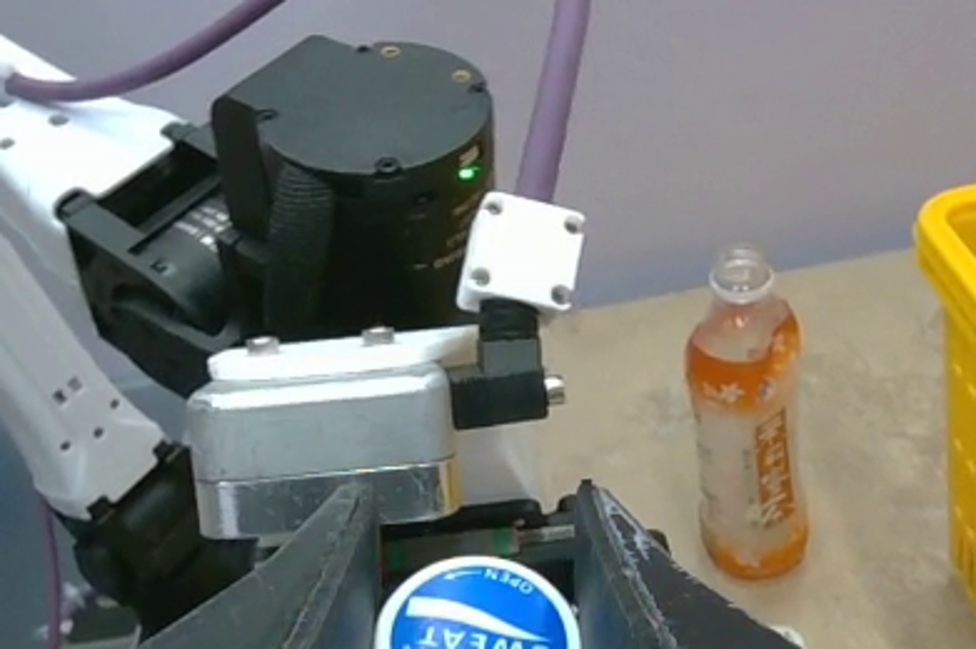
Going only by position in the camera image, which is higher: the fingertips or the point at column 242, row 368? The point at column 242, row 368
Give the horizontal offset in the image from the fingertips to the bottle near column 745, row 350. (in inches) Right by 5.0 inches
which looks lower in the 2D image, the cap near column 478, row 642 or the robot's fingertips The cap near column 478, row 642
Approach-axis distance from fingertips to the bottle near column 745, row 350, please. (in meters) 0.244 meters
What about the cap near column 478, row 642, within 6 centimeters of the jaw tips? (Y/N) Y
